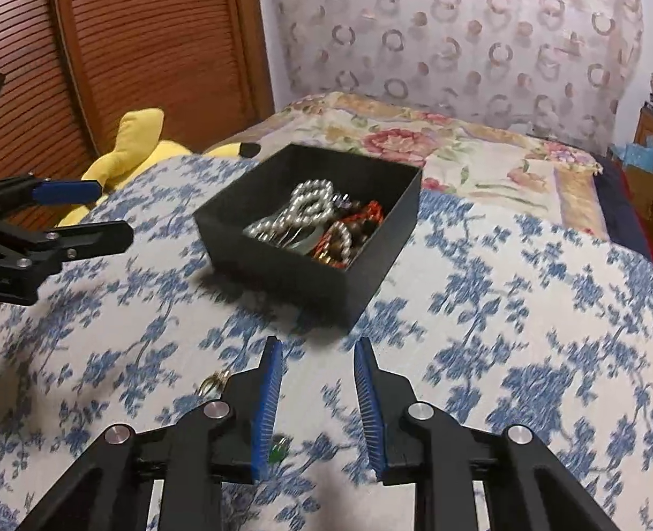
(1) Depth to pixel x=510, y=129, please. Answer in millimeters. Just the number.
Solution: 1676
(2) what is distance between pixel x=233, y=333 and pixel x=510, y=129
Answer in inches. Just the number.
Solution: 81.9
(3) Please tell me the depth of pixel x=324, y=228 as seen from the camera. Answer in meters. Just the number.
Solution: 0.259
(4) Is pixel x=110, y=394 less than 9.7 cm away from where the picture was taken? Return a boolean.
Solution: False
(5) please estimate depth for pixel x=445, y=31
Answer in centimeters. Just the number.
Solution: 145.5
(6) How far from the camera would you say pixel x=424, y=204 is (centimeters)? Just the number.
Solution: 30.2
